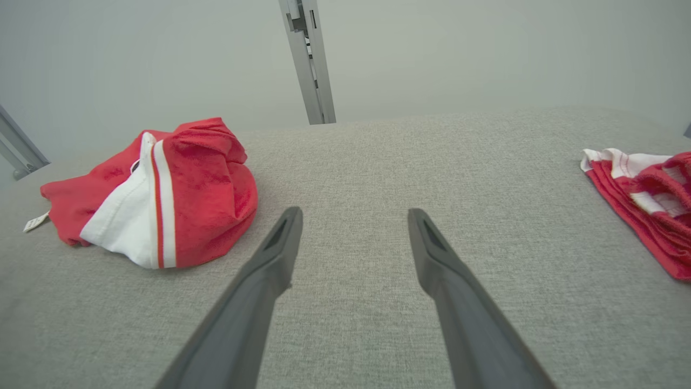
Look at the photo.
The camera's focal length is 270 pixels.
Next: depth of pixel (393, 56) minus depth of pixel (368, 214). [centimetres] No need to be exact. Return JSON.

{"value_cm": 37}

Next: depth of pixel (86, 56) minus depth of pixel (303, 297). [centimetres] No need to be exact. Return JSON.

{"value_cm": 48}

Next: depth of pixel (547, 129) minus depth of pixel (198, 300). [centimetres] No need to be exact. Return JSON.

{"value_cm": 12}

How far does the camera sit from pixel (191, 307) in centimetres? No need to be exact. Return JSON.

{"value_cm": 18}

